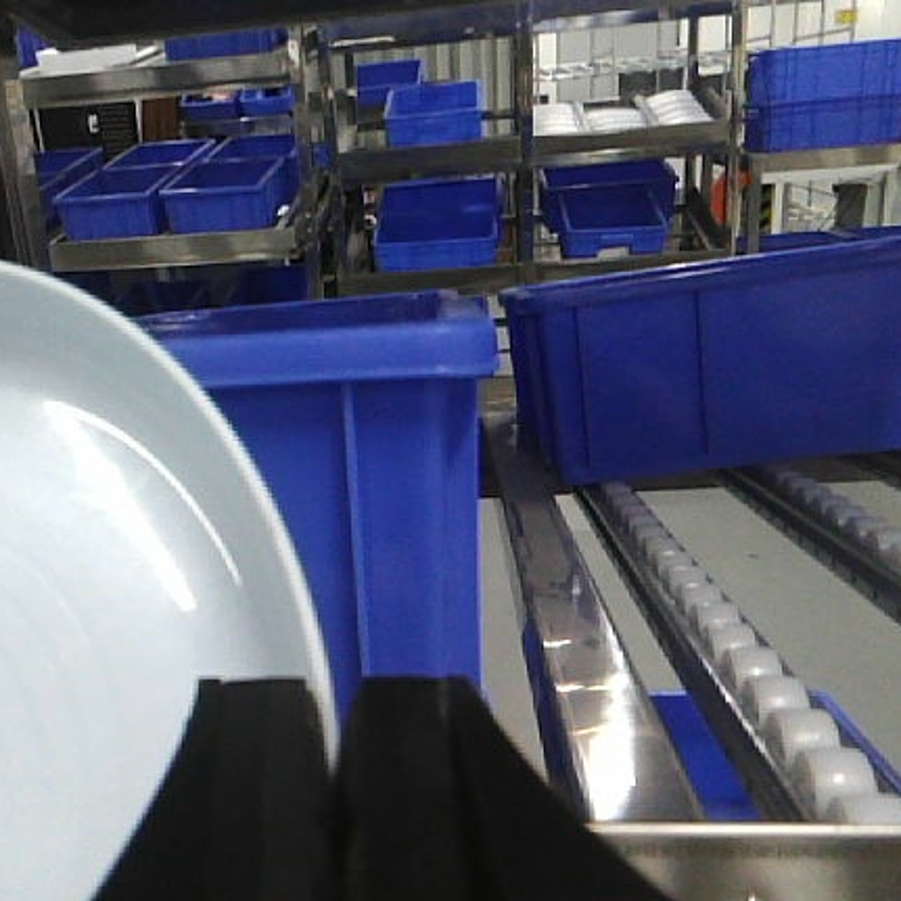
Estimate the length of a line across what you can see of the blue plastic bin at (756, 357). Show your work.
True size ~ 17.6 cm
Endpoints: (746, 257), (768, 461)
Apparent size = sqrt((768 - 746)**2 + (461 - 257)**2) = 205 px
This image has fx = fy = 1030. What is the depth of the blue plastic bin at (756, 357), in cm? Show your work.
Distance from the camera = focal length * true size / apparent size = 1030 * 17.6 / 205 = 88.4 cm
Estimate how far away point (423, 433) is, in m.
0.290
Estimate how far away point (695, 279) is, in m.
0.854
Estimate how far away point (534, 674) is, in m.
0.484
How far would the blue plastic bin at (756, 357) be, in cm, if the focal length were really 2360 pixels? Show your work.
Distance from the camera = focal length * true size / apparent size = 2360 * 17.6 / 205 = 202.6 cm
